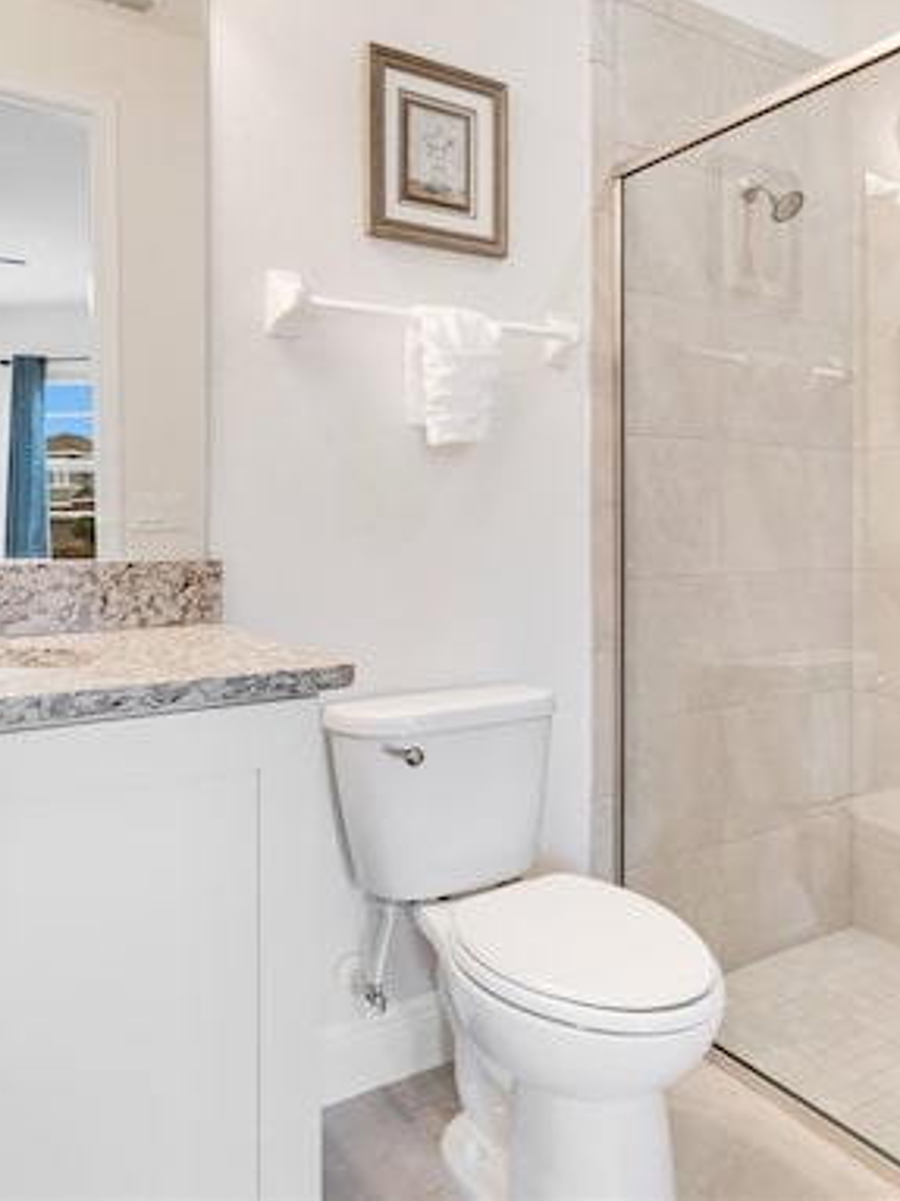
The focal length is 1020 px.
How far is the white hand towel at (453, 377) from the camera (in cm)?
184.8
